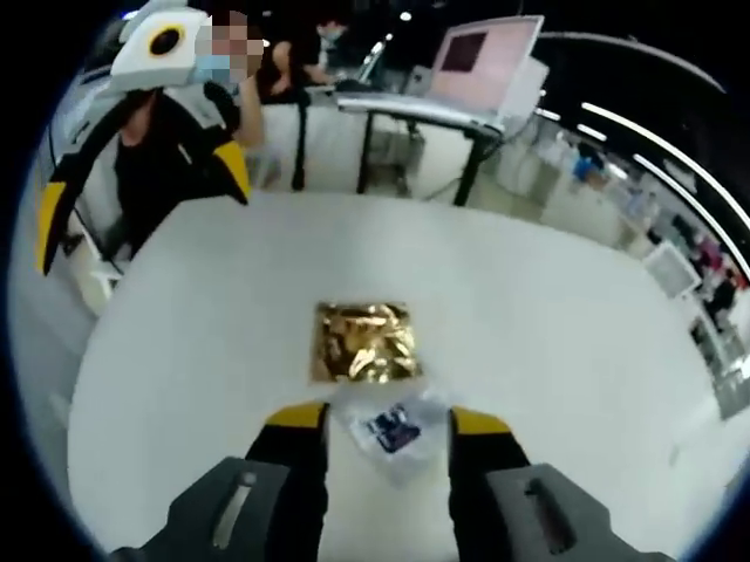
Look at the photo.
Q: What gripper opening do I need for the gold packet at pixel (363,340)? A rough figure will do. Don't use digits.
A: sixty-four millimetres
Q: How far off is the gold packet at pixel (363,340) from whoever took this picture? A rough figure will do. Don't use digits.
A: one hundred fifty-four millimetres
